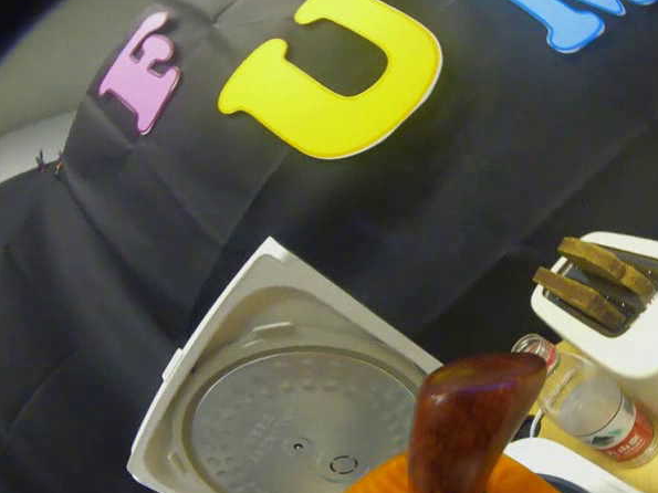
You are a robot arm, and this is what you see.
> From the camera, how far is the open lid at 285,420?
Around 19.3 centimeters.
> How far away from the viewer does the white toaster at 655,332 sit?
Around 15.5 centimeters.
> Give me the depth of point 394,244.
Around 53.5 centimeters.
